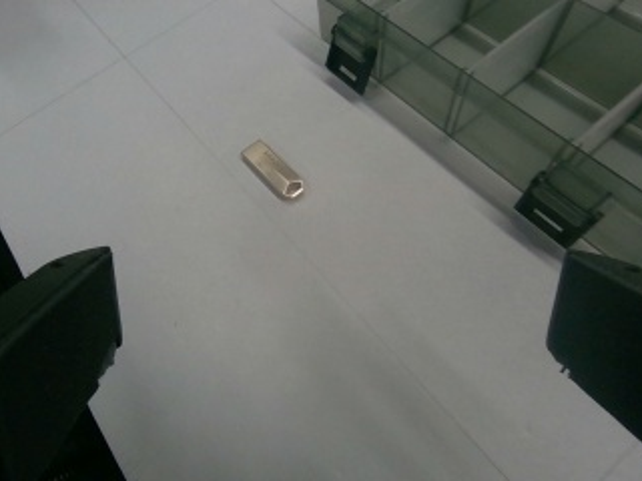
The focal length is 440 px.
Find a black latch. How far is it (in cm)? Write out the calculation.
Location: (544, 205)
Opposite edges: (527, 191), (584, 231)
Size in the image = sqrt((584 - 527)**2 + (231 - 191)**2) = 70 px
Physical size ~ 2.5 cm
Depth = focal length * physical size / size in the image = 440 * 2.5 / 70 = 15.7 cm
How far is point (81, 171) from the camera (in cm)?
23.0
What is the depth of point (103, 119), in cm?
24.3
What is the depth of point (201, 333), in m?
0.185
